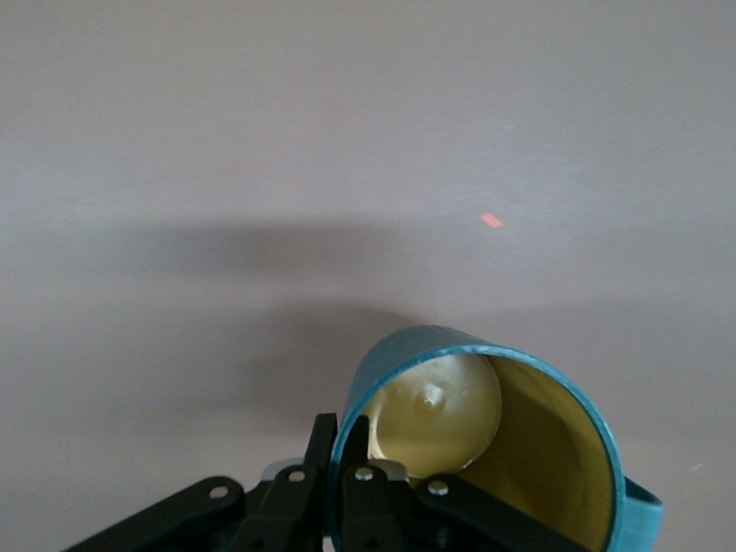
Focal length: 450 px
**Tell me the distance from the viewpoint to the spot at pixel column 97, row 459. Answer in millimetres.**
Close to 269 mm.

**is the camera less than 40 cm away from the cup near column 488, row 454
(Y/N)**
Y.

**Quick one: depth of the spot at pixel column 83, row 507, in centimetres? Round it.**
The spot at pixel column 83, row 507 sits about 27 cm away.

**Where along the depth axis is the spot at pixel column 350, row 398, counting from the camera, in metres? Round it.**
Around 0.15 m.

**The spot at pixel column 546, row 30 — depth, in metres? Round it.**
0.24 m.

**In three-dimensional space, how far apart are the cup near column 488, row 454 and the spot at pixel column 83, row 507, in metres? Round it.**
Estimated: 0.25 m.

